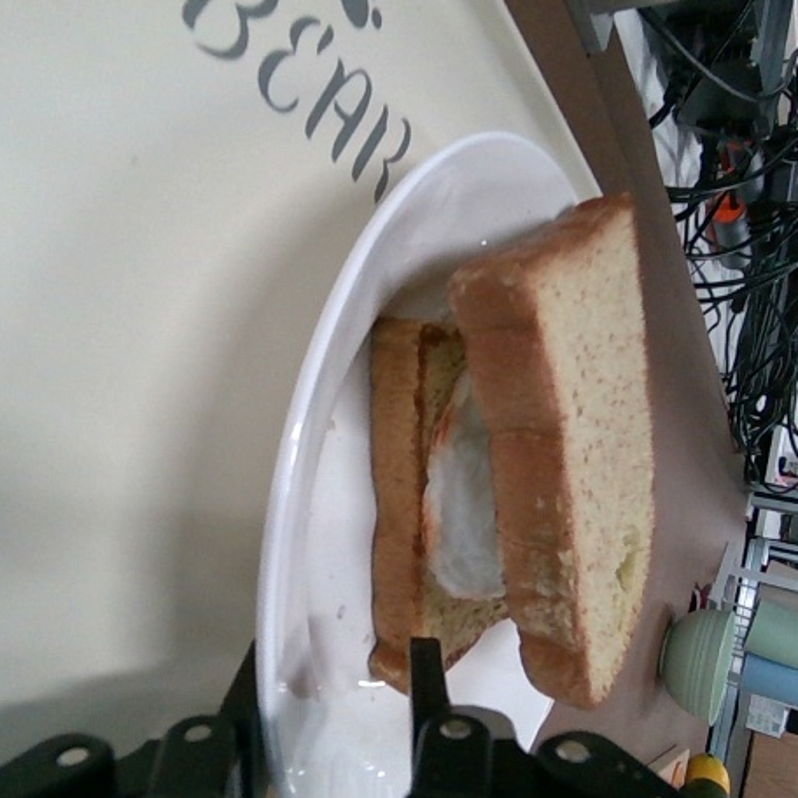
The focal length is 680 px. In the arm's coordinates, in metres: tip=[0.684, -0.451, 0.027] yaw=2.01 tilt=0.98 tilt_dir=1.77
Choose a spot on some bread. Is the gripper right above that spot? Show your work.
Bread: at (548, 307)
Spot straight below the gripper: (315, 663)
Gap right in the picture ≈ 0.039 m
Gap up in the picture ≈ 0.087 m
Picture right, in the arm's axes = (cos(yaw), sin(yaw)) = (cos(2.01), sin(2.01)) = (-0.425, 0.905)
Picture up, in the arm's axes = (-sin(yaw), cos(yaw)) = (-0.905, -0.425)
Move = gap right × picture right + gap up × picture up = 0.039 × (-0.425, 0.905) + 0.087 × (-0.905, -0.425) = (-0.095, -0.002) m
New position = tip + move = (0.684, -0.451) + (-0.095, -0.002) = (0.589, -0.453) m
Distance to move = √((-0.095)² + (-0.002)²) = 0.095 m
Lined up (within 0.02 m)? 0.095 ≥ 0.02, so no
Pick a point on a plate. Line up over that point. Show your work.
Plate: at (335, 723)
Spot straight below the gripper: (315, 663)
Gap right in the picture ≈ 0.003 m
Gap up in the picture ≈ -0.019 m
Picture right, in the arm's axes = (cos(yaw), sin(yaw)) = (cos(2.01), sin(2.01)) = (-0.425, 0.905)
Picture up, in the arm's axes = (-sin(yaw), cos(yaw)) = (-0.905, -0.425)
Move = gap right × picture right + gap up × picture up = 0.003 × (-0.425, 0.905) + (-0.019) × (-0.905, -0.425) = (0.016, 0.011) m
New position = tip + move = (0.684, -0.451) + (0.016, 0.011) = (0.700, -0.440) m
Distance to move = √(0.016² + 0.011²) = 0.019 m
Lined up to begin with (within 0.02 m)? 0.019 < 0.02, so yes
